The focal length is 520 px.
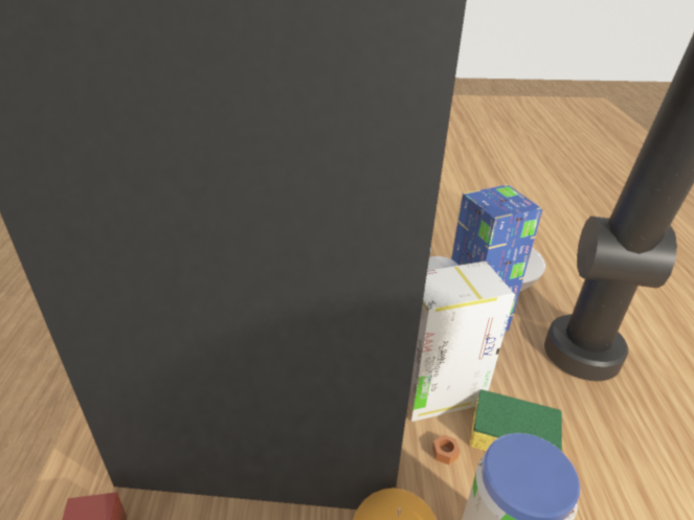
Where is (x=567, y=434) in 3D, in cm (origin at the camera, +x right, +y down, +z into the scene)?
(25.5, 20.2, 60.4)

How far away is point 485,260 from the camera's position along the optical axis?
0.639m

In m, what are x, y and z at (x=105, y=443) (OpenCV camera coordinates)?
(-0.229, 0.174, 0.491)

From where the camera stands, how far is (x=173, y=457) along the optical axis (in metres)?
0.496

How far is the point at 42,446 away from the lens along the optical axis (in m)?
1.567

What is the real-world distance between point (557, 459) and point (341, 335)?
0.636ft

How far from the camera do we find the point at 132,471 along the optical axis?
0.516 meters

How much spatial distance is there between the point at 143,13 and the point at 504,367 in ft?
1.928

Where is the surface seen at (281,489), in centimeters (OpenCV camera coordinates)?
(-6.5, 22.6, 51.3)

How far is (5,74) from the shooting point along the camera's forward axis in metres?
0.290

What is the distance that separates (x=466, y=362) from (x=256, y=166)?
0.365 metres

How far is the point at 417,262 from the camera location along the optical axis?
1.124 feet

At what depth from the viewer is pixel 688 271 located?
2.870 ft

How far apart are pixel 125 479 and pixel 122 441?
0.067 metres

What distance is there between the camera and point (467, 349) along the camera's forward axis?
1.852 feet

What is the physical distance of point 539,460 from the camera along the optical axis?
0.402 metres
